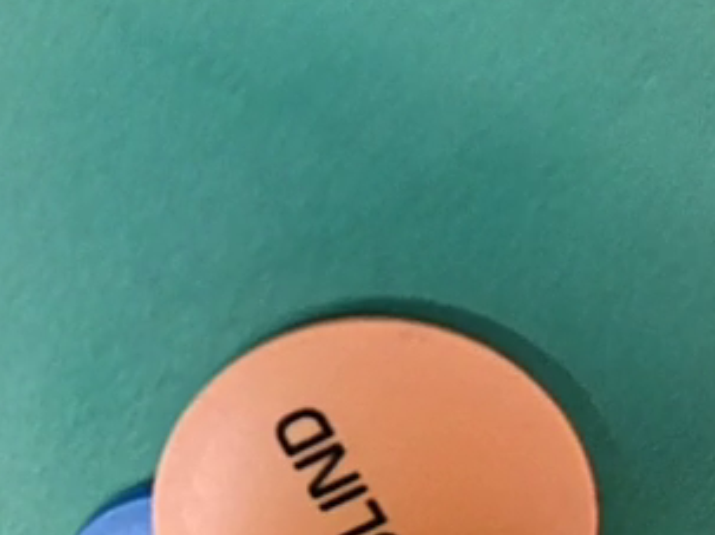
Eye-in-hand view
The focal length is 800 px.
What's the z-distance of the spot at (211, 142) from the camera (centimetres)? Answer: 8.2 cm.
What's the z-distance of the spot at (541, 154) from the camera (centimetres)? Answer: 7.8 cm.
What's the z-distance of the spot at (399, 432) from the camera (centimetres)? Answer: 8.1 cm.
What's the z-distance of the spot at (362, 312) from the camera (centimetres)? Answer: 8.4 cm.
What's the z-distance of the spot at (326, 380) from the camera (centimetres)? Answer: 8.1 cm.
